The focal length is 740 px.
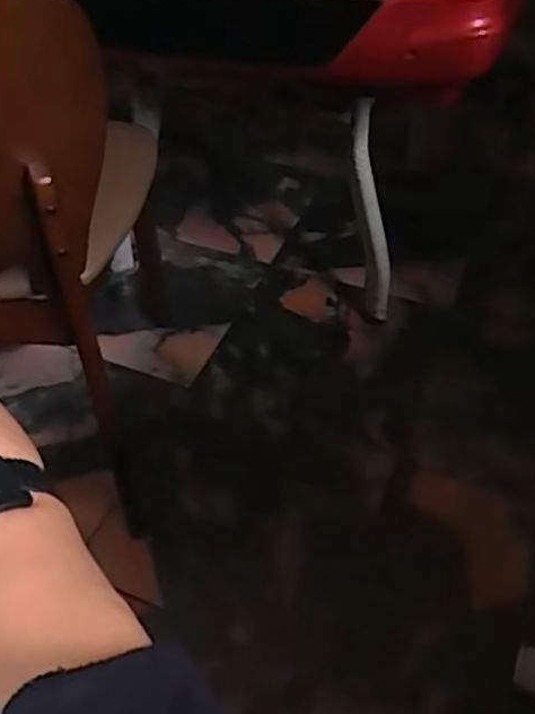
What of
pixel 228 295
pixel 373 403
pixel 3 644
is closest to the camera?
pixel 3 644

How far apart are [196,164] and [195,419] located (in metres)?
0.772

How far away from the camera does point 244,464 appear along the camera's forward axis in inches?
50.76

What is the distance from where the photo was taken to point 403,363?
4.801 ft

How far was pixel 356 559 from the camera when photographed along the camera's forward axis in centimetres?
115.0

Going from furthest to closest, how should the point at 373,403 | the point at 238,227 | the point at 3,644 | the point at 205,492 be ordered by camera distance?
the point at 238,227 > the point at 373,403 > the point at 205,492 > the point at 3,644

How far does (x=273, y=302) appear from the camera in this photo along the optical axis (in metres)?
1.562

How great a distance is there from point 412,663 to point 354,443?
0.376m

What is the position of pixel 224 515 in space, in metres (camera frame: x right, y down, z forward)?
(-0.072, 0.260, 1.218)

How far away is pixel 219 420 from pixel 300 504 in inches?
9.03

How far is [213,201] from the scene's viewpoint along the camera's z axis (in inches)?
72.42

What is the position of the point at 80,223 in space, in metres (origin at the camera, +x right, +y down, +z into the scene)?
(-0.224, -0.160, 0.868)

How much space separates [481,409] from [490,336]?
0.187 m

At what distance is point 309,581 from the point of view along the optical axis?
44.93 inches

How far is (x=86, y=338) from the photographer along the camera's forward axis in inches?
38.92

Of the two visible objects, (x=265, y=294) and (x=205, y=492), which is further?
(x=265, y=294)

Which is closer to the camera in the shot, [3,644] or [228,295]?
[3,644]

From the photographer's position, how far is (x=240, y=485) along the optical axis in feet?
4.119

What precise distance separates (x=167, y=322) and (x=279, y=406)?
0.363 m

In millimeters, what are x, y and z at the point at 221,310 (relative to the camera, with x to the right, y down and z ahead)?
(-97, -99, 1550)

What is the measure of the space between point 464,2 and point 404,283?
784 millimetres

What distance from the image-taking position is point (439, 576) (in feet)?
3.672

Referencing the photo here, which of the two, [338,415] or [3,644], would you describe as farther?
[338,415]
